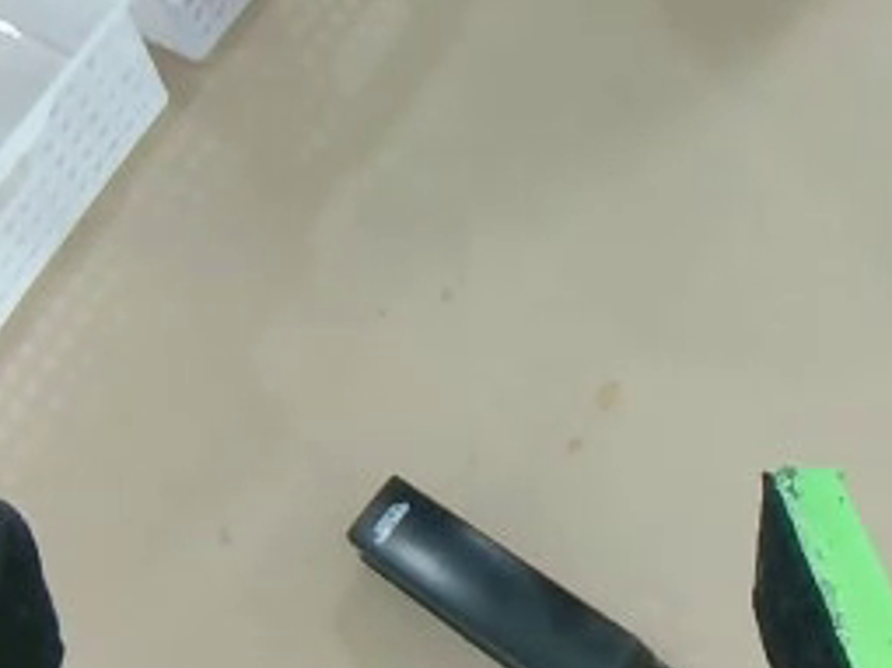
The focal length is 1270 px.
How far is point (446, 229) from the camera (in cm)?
50.7
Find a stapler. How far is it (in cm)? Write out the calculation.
Pixel: (508, 610)
Edge pixels: (482, 653), (542, 571)
Span in the image = sqrt((542 - 482)^2 + (653 - 571)^2) = 102 px
Real span: about 3.3 cm
Depth = focal length * real span / span in the image = 1270 * 3.3 / 102 = 41.1 cm
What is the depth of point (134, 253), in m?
0.53
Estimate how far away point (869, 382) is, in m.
0.45
